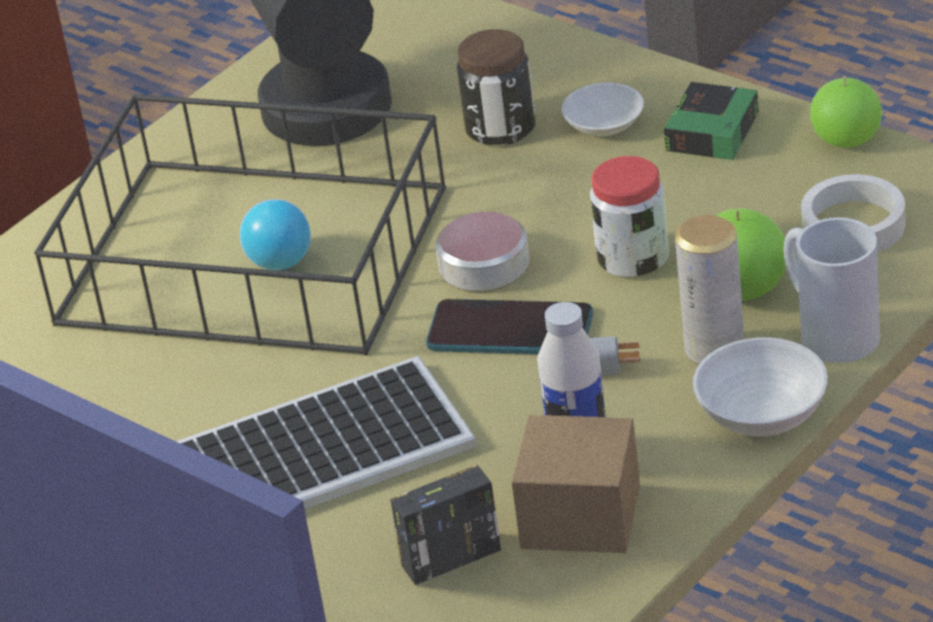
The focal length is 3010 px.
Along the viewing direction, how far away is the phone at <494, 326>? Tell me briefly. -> Roughly 9 ft.
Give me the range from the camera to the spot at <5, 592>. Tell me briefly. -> The spot at <5, 592> sits about 8 ft away.
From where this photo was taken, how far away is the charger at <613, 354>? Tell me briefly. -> Maybe 9 ft.
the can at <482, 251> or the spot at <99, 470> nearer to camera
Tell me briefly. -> That would be the spot at <99, 470>.
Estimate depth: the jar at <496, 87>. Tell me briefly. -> Roughly 10 ft from the viewpoint.
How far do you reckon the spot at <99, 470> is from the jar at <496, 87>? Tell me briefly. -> Around 3 ft.
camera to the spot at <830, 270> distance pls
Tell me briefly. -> It's roughly 8 ft from the lens.
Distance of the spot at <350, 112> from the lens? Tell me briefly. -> Around 9 ft.
